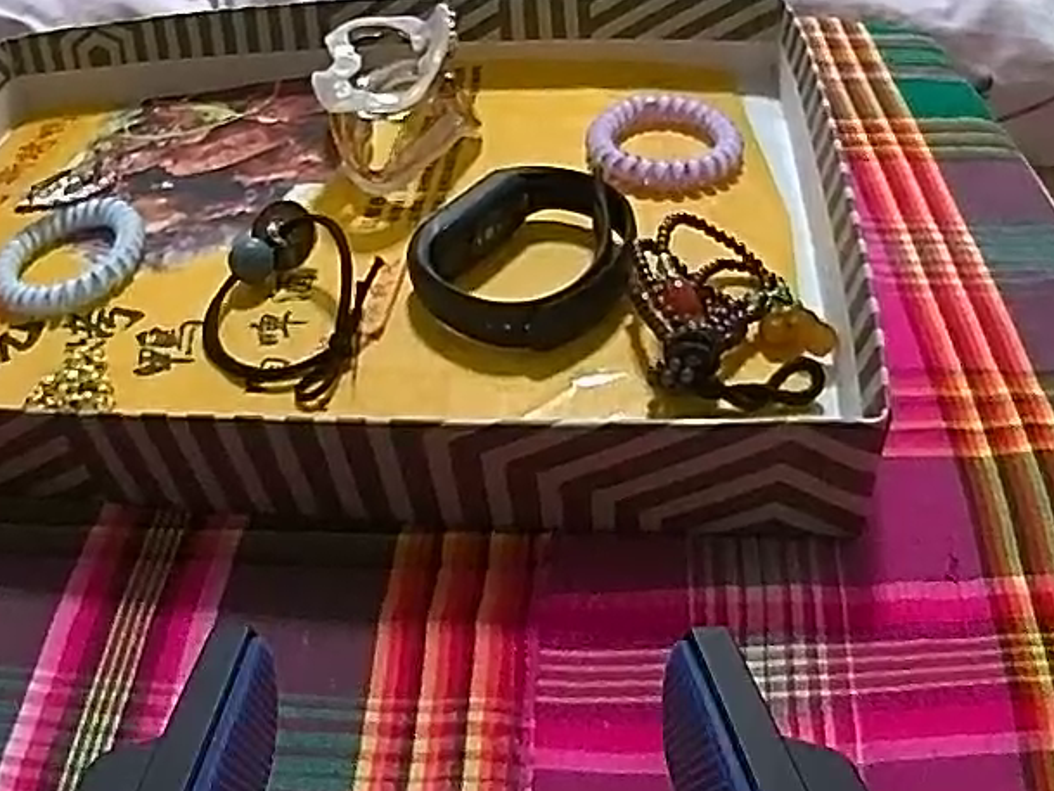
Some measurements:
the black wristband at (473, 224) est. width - 57 millimetres
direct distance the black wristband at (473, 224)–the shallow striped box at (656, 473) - 107 millimetres
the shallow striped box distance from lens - 210 millimetres
